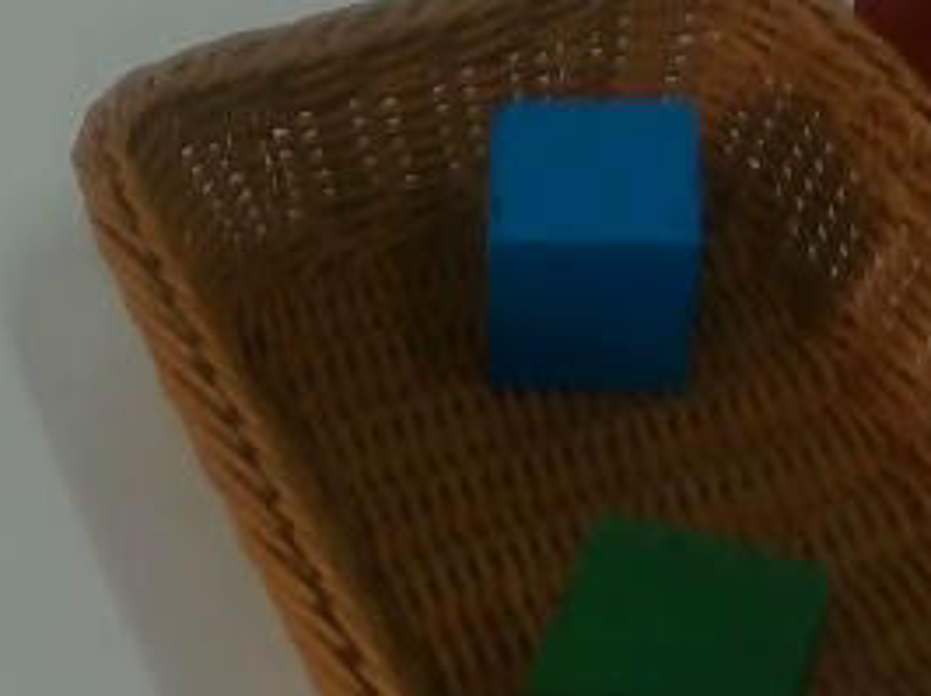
Tell me how long the blue cube is, end to end. Measure in metres.
Roughly 0.070 meters
To grasp the blue cube, what opening width is needed, in metres?
Roughly 0.049 meters
Report the depth value at the blue cube. Measure in metres.
Roughly 0.490 meters
